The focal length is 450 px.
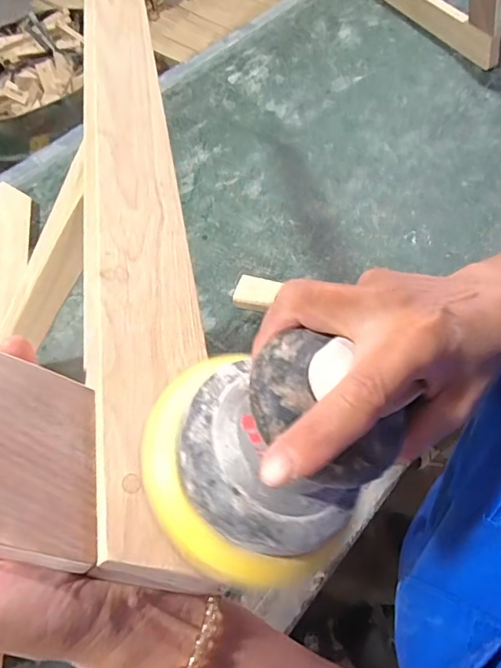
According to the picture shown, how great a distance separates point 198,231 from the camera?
0.805 metres

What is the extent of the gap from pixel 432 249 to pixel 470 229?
79 mm

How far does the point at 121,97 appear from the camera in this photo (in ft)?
1.218

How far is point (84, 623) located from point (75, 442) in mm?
72

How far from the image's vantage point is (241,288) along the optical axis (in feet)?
2.346

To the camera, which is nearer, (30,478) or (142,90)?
(30,478)

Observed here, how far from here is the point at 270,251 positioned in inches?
29.97

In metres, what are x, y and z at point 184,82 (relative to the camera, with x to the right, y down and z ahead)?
(-0.135, -0.543, 0.985)

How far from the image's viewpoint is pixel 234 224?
0.793 meters

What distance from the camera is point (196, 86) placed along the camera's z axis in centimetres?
97.3

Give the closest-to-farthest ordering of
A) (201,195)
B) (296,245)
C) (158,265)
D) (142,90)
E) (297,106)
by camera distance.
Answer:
(158,265)
(142,90)
(296,245)
(201,195)
(297,106)

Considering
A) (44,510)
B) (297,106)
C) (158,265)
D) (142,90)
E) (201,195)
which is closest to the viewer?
(44,510)

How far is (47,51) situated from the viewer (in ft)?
4.649

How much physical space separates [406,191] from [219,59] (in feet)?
1.791

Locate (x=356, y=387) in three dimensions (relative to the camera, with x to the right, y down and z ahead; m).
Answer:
(0.040, 0.019, 0.163)

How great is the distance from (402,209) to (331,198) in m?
0.130

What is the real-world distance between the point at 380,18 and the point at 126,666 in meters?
1.241

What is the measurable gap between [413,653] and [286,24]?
120.8 centimetres

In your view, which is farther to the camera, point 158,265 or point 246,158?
point 246,158

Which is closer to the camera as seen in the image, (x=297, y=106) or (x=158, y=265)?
(x=158, y=265)

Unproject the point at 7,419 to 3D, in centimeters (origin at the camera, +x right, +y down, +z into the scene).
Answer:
(-10.1, 3.6, 21.3)

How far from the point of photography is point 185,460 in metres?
0.208

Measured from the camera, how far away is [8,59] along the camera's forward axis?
144.9 cm
